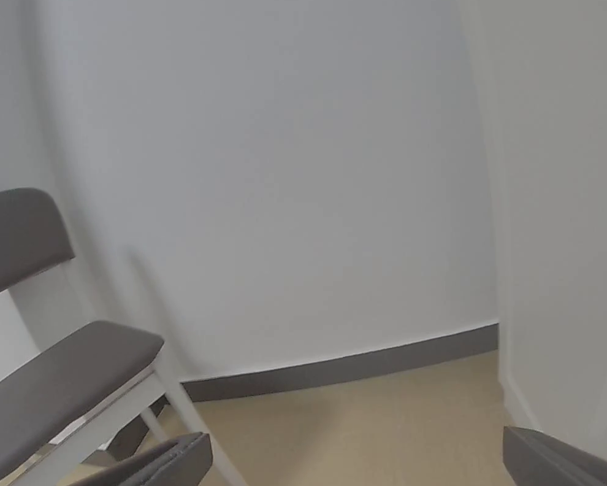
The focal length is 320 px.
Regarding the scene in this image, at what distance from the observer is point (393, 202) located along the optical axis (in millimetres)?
716

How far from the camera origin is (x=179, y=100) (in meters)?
0.72

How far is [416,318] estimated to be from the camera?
0.79m

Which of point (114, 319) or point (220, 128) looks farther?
point (114, 319)

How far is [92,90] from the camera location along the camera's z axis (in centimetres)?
74.5

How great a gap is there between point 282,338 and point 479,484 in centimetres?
61.1

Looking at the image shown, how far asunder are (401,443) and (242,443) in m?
0.43

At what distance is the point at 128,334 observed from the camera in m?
0.54

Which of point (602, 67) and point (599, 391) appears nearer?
point (602, 67)

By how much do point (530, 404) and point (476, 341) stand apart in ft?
1.24

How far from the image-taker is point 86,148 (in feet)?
2.60

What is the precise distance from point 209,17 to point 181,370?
989 mm

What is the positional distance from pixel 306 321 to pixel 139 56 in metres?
0.81

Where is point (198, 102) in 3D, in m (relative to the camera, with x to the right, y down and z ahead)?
(-0.250, -0.331, 0.717)

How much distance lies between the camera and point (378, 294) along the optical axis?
788 millimetres

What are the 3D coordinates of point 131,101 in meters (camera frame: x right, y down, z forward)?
(-0.440, -0.360, 0.740)

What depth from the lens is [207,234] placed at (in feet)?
2.66

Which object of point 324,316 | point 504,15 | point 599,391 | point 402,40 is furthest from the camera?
point 324,316

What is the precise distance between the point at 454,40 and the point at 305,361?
2.949 ft

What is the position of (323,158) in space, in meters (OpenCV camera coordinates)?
(0.043, -0.192, 0.713)

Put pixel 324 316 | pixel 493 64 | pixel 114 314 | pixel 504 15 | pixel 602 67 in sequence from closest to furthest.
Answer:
pixel 602 67 < pixel 504 15 < pixel 493 64 < pixel 324 316 < pixel 114 314

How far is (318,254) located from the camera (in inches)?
30.78

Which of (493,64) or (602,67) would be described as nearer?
(602,67)
